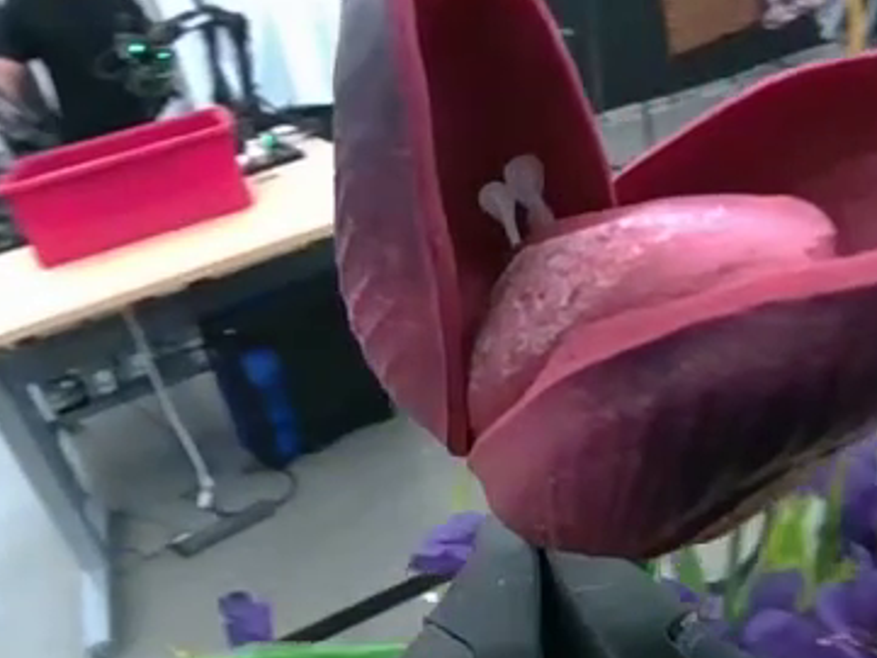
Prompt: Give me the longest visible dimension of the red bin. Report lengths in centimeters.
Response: 50.2 centimeters

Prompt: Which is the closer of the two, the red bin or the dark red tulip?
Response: the dark red tulip

